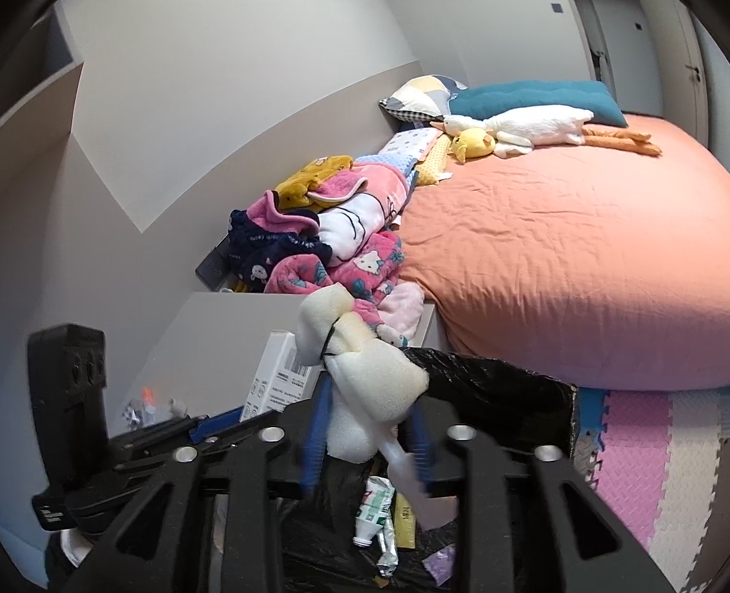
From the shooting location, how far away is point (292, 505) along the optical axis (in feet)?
1.015

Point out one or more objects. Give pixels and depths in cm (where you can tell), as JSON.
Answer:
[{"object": "squeezed tube", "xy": [375, 514], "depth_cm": 39.6}, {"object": "black band", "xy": [330, 340]}, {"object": "orange sheet", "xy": [557, 252], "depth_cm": 63.8}]

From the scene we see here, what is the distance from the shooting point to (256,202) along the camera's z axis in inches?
25.49

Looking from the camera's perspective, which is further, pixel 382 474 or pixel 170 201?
pixel 170 201

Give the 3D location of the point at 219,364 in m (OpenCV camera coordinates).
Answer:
(-0.235, 0.108, 0.419)

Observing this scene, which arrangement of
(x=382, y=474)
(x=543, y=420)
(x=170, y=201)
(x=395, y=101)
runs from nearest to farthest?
(x=543, y=420) → (x=382, y=474) → (x=170, y=201) → (x=395, y=101)

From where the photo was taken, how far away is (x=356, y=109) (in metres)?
1.251

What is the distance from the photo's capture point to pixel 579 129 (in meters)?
0.874

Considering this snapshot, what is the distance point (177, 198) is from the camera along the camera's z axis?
24.25 inches

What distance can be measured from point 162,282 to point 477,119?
1.603 metres

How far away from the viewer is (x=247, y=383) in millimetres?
363

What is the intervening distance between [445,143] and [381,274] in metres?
0.967

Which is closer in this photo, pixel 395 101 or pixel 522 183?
pixel 522 183

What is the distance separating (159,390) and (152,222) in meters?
0.405

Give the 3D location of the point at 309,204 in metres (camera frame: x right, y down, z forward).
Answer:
(-0.156, -0.260, 0.785)

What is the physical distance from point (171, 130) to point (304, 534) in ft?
3.082

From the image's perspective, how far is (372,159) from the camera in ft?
3.672

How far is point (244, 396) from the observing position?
34.9cm
